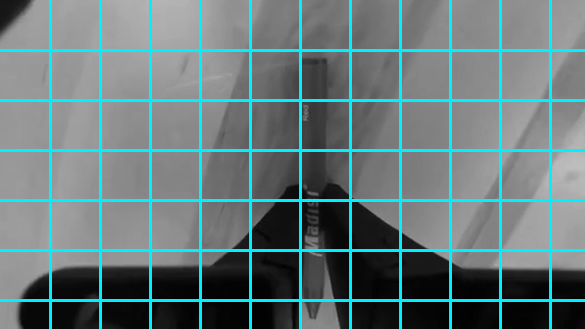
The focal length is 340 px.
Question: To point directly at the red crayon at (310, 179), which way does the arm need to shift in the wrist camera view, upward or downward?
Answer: Aiming the end effector at the red crayon at (310, 179) requires, in the camera image, a move up.

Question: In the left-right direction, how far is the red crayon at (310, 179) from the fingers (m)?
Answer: The arm's lateral step to align the jaws with the red crayon at (310, 179) is 0.003 meters to the left.

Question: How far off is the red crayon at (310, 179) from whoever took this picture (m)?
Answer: The camera is separated from the red crayon at (310, 179) by 0.092 meters.

